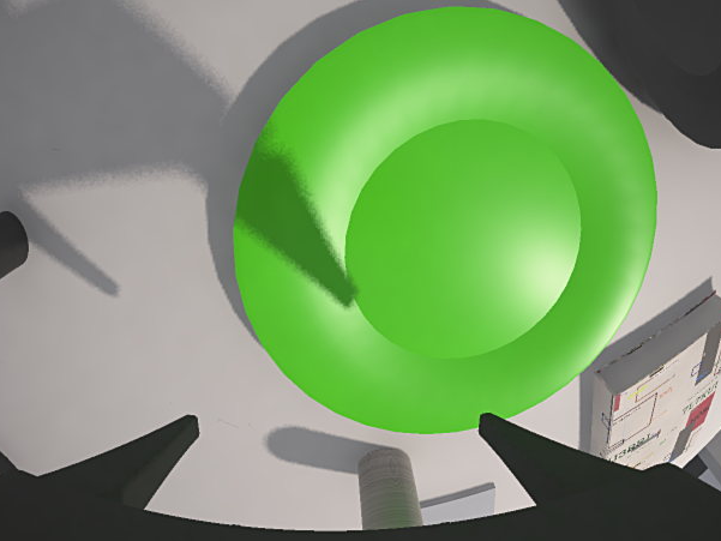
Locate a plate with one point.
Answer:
(445, 220)

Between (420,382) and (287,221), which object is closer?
(287,221)

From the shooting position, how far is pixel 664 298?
18.0 centimetres

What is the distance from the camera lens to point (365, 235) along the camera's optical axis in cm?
14.7

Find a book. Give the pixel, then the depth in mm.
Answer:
[661,389], 180 mm

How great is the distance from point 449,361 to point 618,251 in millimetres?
103

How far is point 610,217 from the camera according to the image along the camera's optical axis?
0.144 metres

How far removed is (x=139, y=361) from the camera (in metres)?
0.170

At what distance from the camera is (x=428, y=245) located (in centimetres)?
15.0

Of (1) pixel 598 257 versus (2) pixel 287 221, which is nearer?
(2) pixel 287 221

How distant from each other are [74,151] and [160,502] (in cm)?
27.2

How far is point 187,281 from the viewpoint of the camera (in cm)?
15.4

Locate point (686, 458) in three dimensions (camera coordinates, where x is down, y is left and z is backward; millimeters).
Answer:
(248, -431, -299)

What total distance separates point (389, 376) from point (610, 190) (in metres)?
0.137

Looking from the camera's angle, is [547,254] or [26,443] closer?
[547,254]

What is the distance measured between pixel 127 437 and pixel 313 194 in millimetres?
210

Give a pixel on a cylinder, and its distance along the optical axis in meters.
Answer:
[388,491], 0.176 meters

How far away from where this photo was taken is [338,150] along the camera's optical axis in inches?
4.98

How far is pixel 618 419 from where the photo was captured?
185 millimetres

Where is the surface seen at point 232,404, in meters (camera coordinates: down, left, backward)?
(0.075, 0.071, -0.185)
